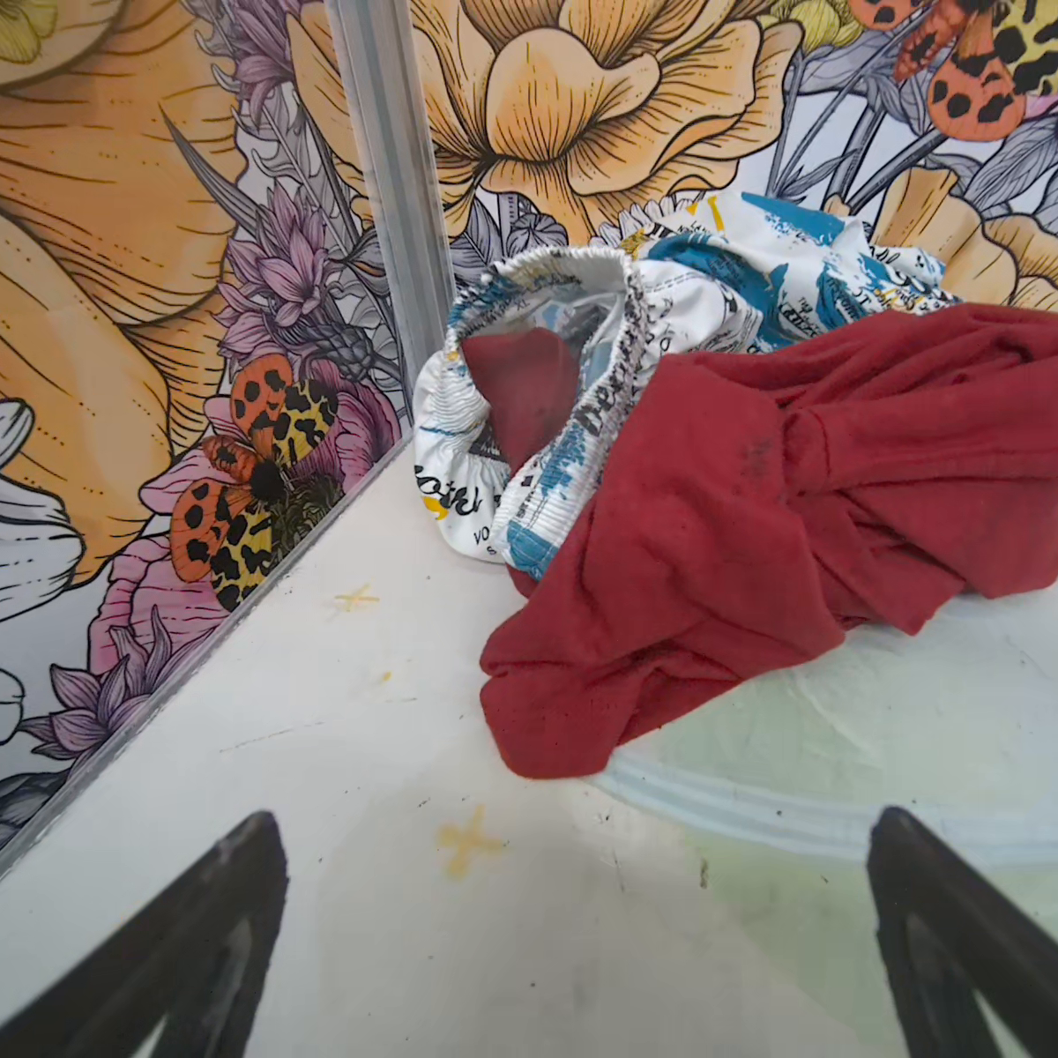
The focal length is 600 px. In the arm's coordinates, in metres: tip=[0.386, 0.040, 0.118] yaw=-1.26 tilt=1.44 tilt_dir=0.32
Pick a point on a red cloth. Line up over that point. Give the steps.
Red cloth: pixel (844, 479)
Spot straight below the gripper: below the image
Error right in the image ≈ 0.086 m
Error up in the image ≈ 0.113 m
Image right, in the arm's axes = (cos(yaw), sin(yaw)) = (cos(-1.26), sin(-1.26)) = (0.306, -0.952)
Image up, in the arm's axes = (-sin(yaw), cos(yaw)) = (0.952, 0.306)
Move = error right × image right + error up × image up = 0.086 × (0.306, -0.952) + 0.113 × (0.952, 0.306) = (0.134, -0.047) m
Target = tip + move = (0.386, 0.040) + (0.134, -0.047) = (0.520, -0.007) m
Distance to move = √(0.134² + (-0.047)²) = 0.142 m
Lined up already (within 0.02 m)? 0.142 ≥ 0.02, so no
